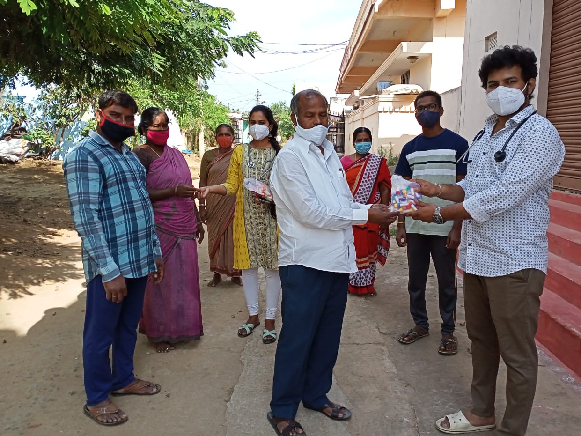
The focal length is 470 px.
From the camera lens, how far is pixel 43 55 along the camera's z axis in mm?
5392

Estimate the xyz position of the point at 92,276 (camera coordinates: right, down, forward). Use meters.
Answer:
(-1.09, 0.32, 2.57)

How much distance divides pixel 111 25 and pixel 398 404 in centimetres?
351

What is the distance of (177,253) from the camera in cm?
364

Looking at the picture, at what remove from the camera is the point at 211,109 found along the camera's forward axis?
29.5 m

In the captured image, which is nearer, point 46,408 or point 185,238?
point 46,408

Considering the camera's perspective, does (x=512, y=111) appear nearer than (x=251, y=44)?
Yes

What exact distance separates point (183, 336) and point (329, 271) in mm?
1785

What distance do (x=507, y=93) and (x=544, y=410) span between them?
1.83 meters

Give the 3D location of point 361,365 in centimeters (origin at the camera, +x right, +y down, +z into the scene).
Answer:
(51, 107, 337)

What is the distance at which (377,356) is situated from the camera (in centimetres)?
350

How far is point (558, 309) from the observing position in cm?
348

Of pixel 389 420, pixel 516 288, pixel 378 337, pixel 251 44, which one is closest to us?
pixel 516 288

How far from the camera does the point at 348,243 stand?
2470mm

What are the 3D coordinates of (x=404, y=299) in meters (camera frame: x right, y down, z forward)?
(1.17, 0.83, 4.79)

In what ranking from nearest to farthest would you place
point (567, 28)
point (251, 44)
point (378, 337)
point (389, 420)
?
point (389, 420) → point (378, 337) → point (567, 28) → point (251, 44)

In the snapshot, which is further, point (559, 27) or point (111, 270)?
point (559, 27)

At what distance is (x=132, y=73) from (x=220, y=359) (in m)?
5.30

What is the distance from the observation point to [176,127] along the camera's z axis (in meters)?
27.0

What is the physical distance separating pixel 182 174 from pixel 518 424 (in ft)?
8.81

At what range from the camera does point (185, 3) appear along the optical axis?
421 cm

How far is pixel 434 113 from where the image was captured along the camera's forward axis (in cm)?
345

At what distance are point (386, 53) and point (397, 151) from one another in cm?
668
